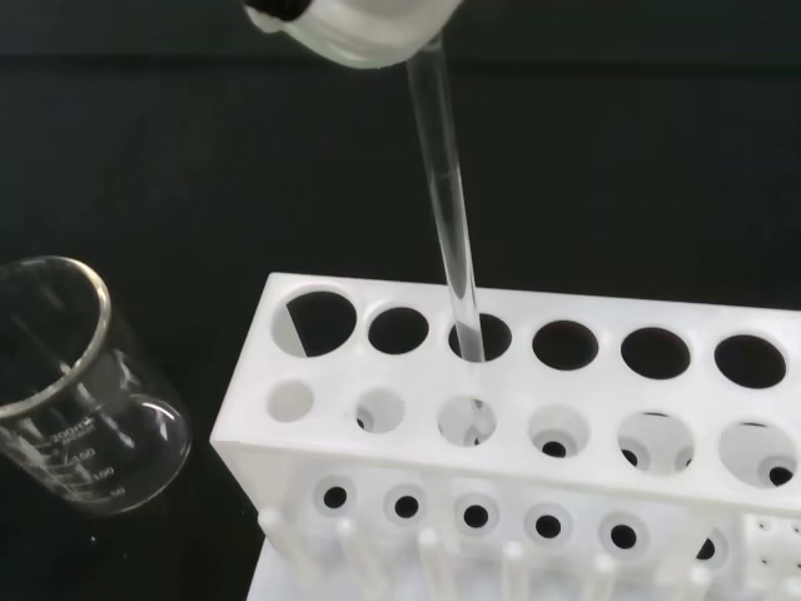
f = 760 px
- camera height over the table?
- It's 304 mm up.
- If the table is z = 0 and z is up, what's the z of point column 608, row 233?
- Its height is 0 mm.
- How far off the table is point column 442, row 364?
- It's 88 mm up.
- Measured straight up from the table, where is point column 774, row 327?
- Its height is 88 mm.
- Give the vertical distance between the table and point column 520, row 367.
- It's 88 mm up.
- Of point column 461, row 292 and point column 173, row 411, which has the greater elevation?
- It's point column 461, row 292.
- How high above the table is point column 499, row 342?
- It's 79 mm up.
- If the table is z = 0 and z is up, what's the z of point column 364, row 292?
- Its height is 88 mm.
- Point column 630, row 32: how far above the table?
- It's 0 mm up.
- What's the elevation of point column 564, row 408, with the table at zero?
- It's 87 mm up.
